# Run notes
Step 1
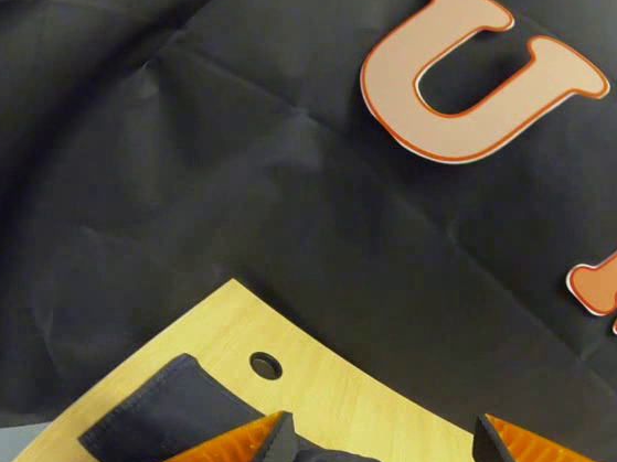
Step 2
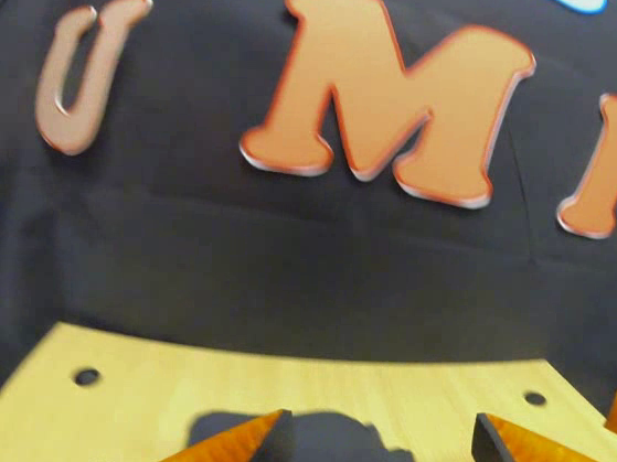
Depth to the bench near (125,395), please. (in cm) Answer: The bench near (125,395) sits about 49.5cm away.
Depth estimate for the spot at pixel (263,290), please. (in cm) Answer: Approximately 61.5cm.
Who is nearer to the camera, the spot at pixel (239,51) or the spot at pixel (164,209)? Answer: Looks like the spot at pixel (239,51).
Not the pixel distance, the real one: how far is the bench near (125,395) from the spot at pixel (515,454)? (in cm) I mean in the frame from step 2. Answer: The distance is about 62.0cm.
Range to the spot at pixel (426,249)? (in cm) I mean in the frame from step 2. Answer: Around 54.6cm.
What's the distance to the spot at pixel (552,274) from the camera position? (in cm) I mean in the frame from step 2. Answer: Roughly 54.4cm.
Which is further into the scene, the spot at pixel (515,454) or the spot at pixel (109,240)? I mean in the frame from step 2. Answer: The spot at pixel (109,240) is farther.
